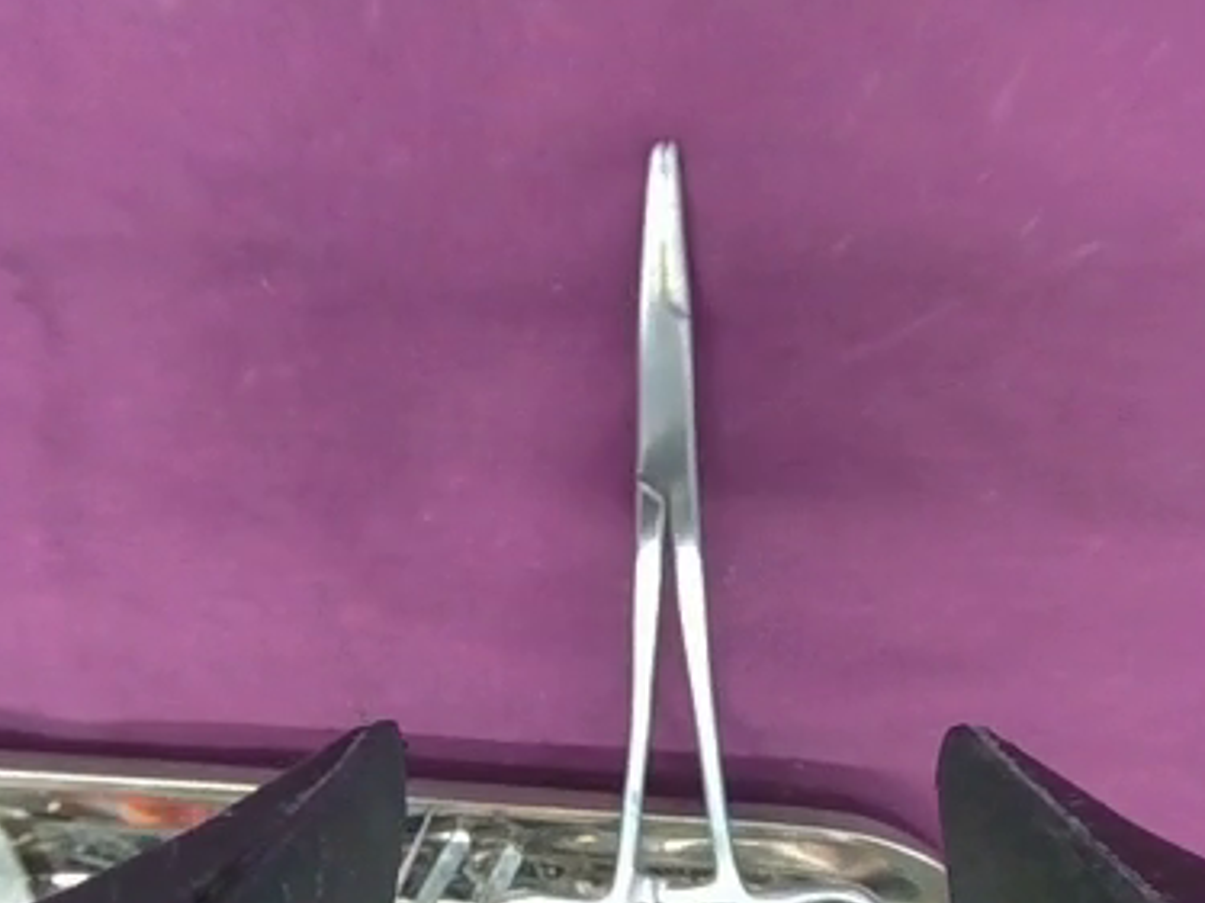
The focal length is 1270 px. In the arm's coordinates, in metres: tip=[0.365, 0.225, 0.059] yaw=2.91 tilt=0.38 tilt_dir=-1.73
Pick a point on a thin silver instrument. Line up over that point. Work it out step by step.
Thin silver instrument: at (666, 470)
Where the gripper would land: (680, 588)
Error right in the picture: about -0.001 m
Error up in the picture: about 0.019 m
Picture right, in the arm's axes = (cos(yaw), sin(yaw)) = (cos(2.91), sin(2.91)) = (-0.973, 0.230)
Picture up, in the arm's axes = (-sin(yaw), cos(yaw)) = (-0.230, -0.973)
Move = error right * picture right + error up * picture up = -0.001 * (-0.973, 0.230) + 0.019 * (-0.230, -0.973) = (-0.003, -0.019) m
Target = tip + move = (0.365, 0.225) + (-0.003, -0.019) = (0.362, 0.206) m
Length of the move = sqrt((-0.003)^2 + (-0.019)^2) = 0.019 m
Lined up to begin with (within 0.02 m)? 0.019 < 0.02, so yes
